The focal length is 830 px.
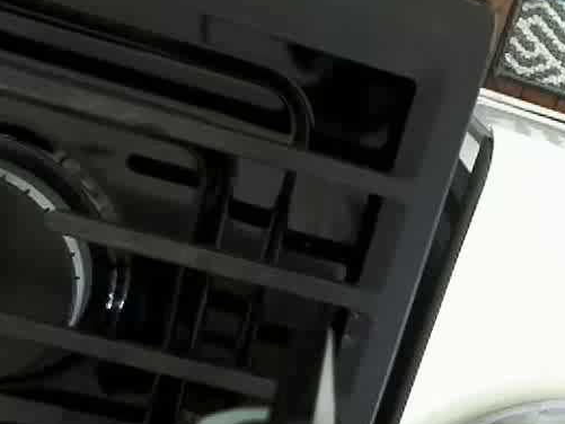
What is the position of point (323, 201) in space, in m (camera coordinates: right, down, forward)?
(0.020, -0.005, 0.394)

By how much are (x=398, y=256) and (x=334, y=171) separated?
45 mm

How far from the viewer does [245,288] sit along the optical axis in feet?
1.365

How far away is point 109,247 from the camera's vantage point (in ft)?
1.355

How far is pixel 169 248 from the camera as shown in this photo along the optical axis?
364 millimetres

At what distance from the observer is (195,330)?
42.2 cm

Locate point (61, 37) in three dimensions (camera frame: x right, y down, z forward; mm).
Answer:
(-94, -75, 381)

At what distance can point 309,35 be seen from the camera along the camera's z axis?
1.084ft

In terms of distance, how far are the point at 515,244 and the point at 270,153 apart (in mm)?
127

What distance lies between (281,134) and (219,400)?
0.141 metres

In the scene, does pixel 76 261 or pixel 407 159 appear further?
pixel 76 261

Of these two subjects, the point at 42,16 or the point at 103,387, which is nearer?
the point at 42,16

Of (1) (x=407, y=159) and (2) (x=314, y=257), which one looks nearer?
(1) (x=407, y=159)

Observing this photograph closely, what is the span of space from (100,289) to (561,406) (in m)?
0.235

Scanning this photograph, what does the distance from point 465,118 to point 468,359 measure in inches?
5.20

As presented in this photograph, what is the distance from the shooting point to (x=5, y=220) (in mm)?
396

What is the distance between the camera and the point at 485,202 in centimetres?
38.2

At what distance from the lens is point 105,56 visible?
1.254ft

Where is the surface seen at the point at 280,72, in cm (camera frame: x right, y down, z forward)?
(0.0, -6.1, 37.3)

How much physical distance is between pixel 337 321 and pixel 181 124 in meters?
0.109

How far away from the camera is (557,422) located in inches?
15.82
